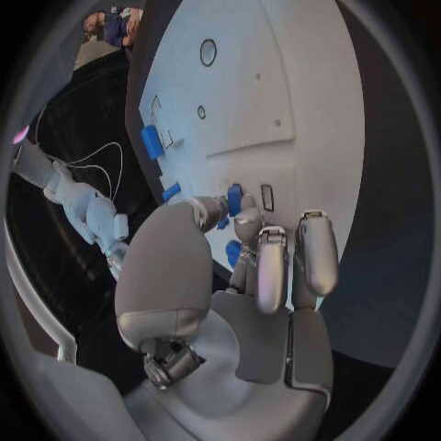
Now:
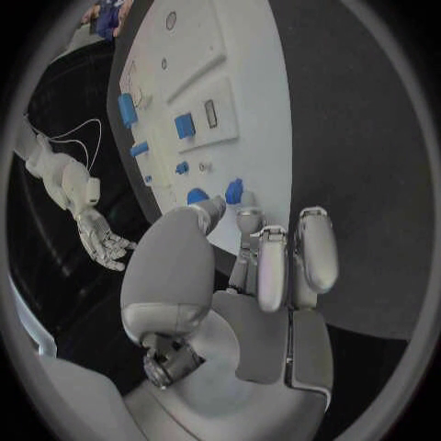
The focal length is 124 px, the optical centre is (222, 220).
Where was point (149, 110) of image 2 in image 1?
[180, 152]
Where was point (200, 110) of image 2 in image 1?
[254, 188]
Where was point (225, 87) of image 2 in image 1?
[290, 179]
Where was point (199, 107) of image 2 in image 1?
[253, 185]
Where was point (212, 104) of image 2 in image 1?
[271, 189]
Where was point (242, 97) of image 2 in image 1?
[306, 193]
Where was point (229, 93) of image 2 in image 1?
[293, 186]
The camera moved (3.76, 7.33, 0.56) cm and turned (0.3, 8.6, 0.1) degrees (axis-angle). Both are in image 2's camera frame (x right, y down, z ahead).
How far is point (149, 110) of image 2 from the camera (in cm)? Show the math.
Same point in image 1: (180, 152)
Lens distortion: too large to triangulate
Estimated depth ≈ 17.3 cm
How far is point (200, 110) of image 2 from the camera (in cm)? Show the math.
Same point in image 1: (254, 188)
Lens distortion: too large to triangulate
Estimated depth ≈ 11.7 cm
